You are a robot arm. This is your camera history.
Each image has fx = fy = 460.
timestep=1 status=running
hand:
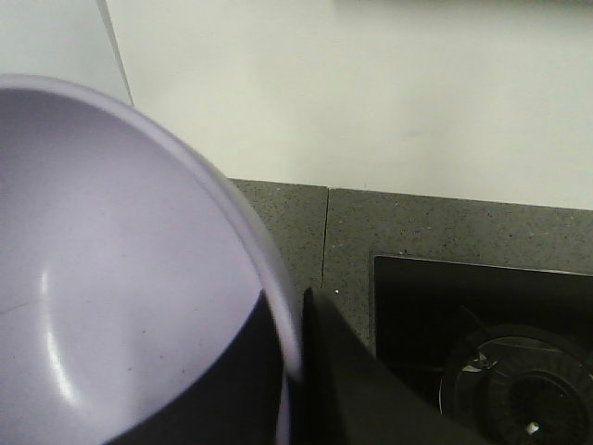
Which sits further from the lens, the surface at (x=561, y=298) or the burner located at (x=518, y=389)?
The surface at (x=561, y=298)
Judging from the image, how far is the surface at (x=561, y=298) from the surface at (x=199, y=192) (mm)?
495 mm
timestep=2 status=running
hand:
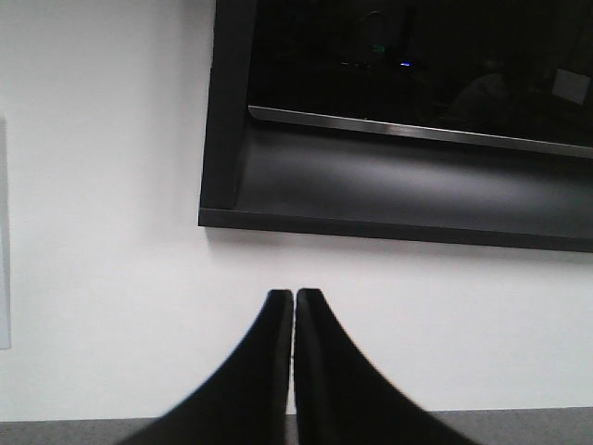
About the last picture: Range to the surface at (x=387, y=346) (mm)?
649 mm
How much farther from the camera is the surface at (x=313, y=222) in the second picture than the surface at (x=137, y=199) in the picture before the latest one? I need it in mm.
350 mm
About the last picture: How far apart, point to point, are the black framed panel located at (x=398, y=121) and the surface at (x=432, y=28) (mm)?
110 mm
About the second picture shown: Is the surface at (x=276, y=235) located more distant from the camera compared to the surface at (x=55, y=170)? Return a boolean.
True
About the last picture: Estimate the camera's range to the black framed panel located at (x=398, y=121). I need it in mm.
554 mm
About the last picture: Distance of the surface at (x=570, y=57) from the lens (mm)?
566 mm
